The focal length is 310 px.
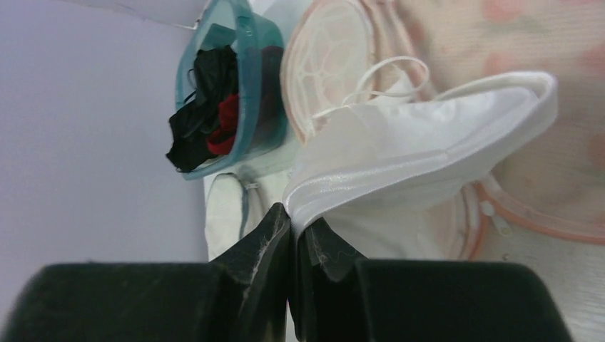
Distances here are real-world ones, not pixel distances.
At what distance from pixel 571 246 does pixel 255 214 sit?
0.383 meters

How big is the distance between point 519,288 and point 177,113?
0.608m

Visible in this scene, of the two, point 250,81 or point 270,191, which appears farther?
point 270,191

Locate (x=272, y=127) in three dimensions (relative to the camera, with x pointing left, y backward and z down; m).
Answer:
(0.039, -0.439, -0.061)

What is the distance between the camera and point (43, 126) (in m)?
0.670

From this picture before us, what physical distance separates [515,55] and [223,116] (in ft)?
1.065

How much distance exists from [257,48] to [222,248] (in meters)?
0.352

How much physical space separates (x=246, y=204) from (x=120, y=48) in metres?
0.591

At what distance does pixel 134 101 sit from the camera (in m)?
0.776

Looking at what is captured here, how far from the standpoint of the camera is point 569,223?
0.589 ft

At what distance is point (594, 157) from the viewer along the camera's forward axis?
6.72 inches

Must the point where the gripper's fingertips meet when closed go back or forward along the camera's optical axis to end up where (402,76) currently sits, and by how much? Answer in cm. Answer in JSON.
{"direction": "forward", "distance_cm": 10.4}

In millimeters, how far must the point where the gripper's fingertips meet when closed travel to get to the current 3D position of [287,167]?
301

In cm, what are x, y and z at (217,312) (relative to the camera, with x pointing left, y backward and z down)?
(1.0, -3.9, 1.8)

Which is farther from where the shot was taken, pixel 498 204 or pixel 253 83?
pixel 253 83

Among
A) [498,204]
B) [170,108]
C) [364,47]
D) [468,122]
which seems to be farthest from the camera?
[170,108]

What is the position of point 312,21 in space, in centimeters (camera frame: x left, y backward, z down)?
(-1.4, -34.6, -16.7)

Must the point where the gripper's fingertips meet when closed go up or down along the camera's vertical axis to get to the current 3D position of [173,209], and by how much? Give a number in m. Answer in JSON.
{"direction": "down", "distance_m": 0.083}

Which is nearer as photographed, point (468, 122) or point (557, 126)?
point (468, 122)

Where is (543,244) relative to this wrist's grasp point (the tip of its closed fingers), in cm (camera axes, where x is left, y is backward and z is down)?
(-15.5, -4.2, 2.8)

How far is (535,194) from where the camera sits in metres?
0.194

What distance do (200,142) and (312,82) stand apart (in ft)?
0.726

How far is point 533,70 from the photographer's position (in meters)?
0.192

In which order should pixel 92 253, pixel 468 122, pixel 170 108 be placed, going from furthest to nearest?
pixel 170 108 → pixel 92 253 → pixel 468 122

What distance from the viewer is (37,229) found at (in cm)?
64.4

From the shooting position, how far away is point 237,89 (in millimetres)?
413

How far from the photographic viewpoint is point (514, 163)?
20.4 cm
